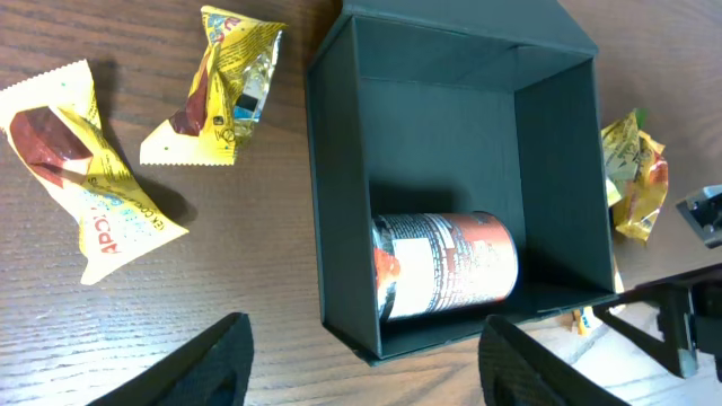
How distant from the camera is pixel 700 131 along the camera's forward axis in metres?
0.48

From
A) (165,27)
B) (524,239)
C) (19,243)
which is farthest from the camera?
(524,239)

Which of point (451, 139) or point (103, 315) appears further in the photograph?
point (451, 139)

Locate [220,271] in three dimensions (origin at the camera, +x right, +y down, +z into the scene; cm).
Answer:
(-9.0, 4.2, 22.9)

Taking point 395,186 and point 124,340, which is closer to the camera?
point 124,340

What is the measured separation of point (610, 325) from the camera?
304 mm

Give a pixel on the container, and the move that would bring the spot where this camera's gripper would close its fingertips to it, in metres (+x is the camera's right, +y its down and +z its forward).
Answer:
(339, 226), offset (-0.014, -0.020, 0.126)

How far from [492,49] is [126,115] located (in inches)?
9.15

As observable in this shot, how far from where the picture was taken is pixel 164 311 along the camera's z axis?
21.5 centimetres

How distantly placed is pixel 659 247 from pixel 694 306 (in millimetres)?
215

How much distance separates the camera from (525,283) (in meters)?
0.32

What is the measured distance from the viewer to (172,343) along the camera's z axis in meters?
0.21

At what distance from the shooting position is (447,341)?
7.96 inches

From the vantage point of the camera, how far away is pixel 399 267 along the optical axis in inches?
7.94

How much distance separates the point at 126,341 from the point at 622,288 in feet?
1.47

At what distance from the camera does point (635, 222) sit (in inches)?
14.18

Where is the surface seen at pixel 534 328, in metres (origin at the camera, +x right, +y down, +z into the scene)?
(0.156, 0.115, 0.334)

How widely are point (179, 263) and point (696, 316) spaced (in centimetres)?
34.0
